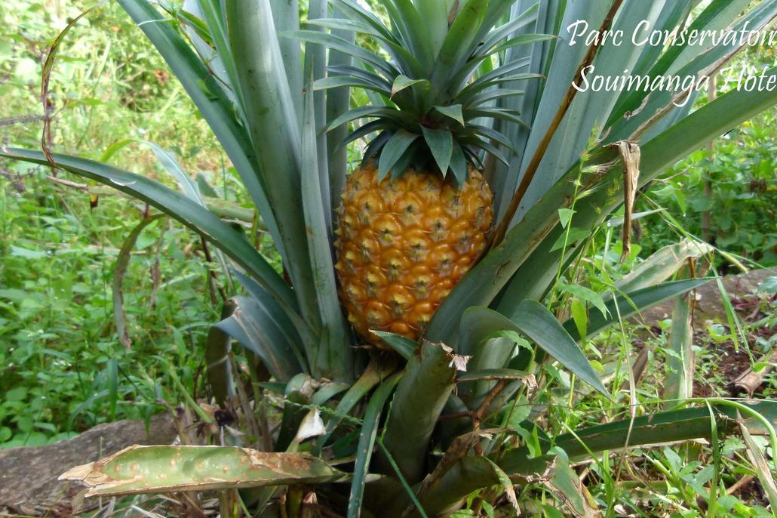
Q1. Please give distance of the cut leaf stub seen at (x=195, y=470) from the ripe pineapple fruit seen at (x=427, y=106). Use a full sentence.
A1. The actual distance between the cut leaf stub seen at (x=195, y=470) and the ripe pineapple fruit seen at (x=427, y=106) is close to 31.8 cm.

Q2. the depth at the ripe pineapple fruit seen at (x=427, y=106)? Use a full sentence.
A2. The ripe pineapple fruit seen at (x=427, y=106) appears at a camera distance of 66.3 cm.

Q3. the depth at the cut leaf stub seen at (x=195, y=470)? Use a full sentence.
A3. Seen from the camera, the cut leaf stub seen at (x=195, y=470) lies at a depth of 51.7 cm.

